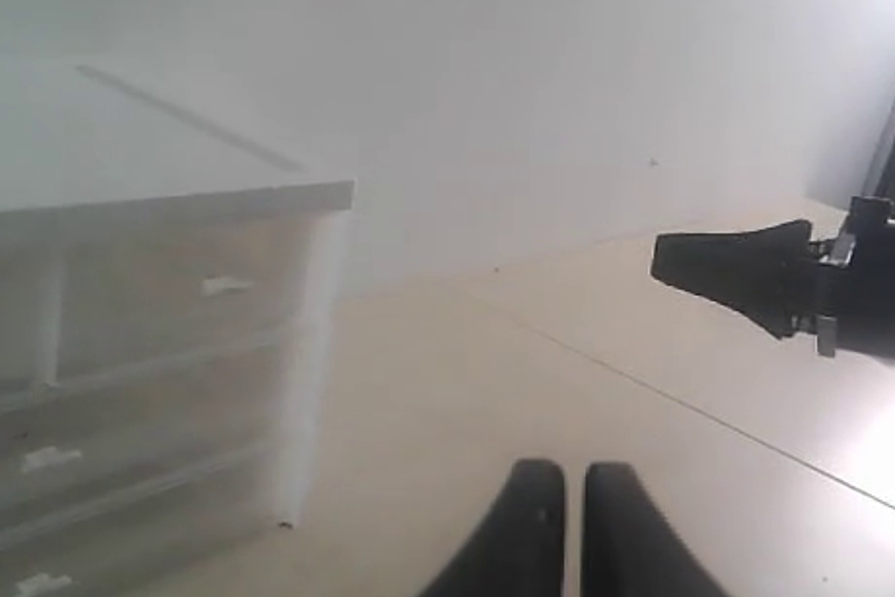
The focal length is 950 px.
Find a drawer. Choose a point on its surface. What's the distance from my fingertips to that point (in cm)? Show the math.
Where the fingertips would meet: at (601, 564), depth ~ 12.0 cm
Drawer: at (174, 292), depth ~ 46.4 cm
Ahead = object depth - fingertip depth = 46.4 - 12.0 = 34.4 cm
Right of the fingertips ~ -20.1 cm
Down from the fingertips ~ -4.0 cm
Total distance = sqrt(ahead**2 + right**2 + down**2) = sqrt(34.4**2 + (-20.1)**2 + (-4.0)**2) = 40.0 cm
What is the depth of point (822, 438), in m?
0.848
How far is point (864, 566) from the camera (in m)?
0.669
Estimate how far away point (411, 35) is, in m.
0.831
